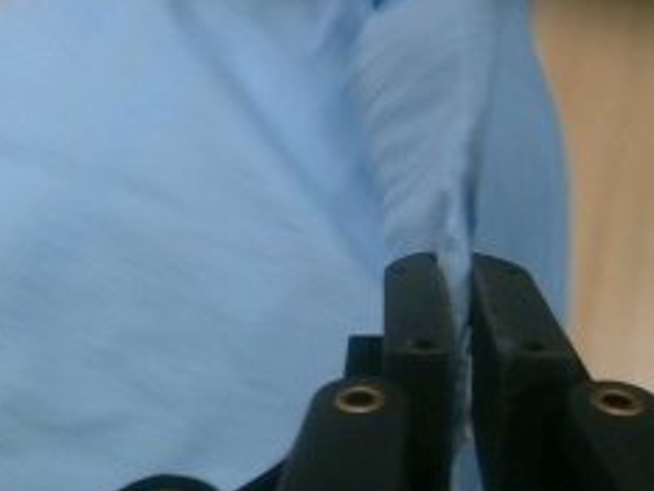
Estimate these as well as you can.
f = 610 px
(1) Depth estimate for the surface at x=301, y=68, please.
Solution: 240 millimetres
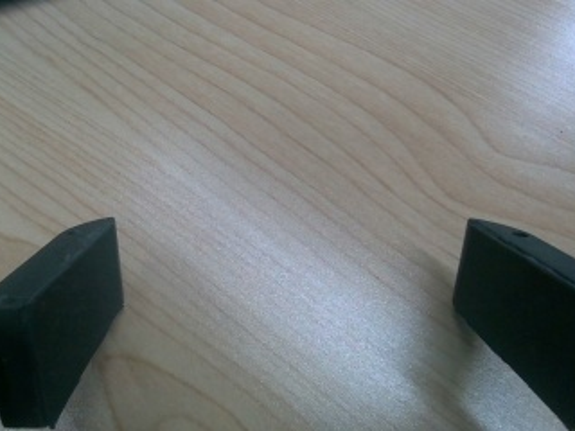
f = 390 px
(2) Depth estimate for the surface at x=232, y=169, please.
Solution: 120 millimetres
